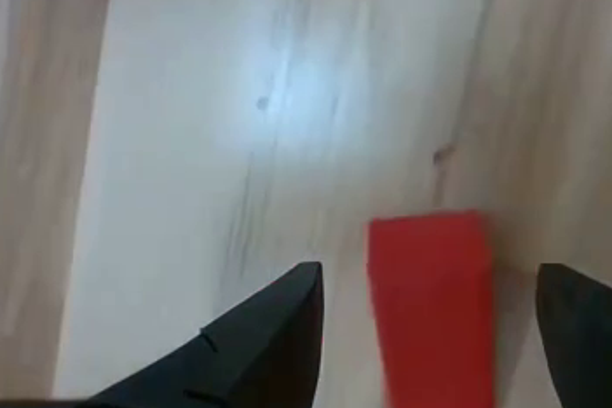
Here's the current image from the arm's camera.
(1) What is the projected distance from the fingertips to the small red block at (429,321) along the approach direction? (in mm) A rough figure will do. Answer in JSON.
Solution: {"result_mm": 25}
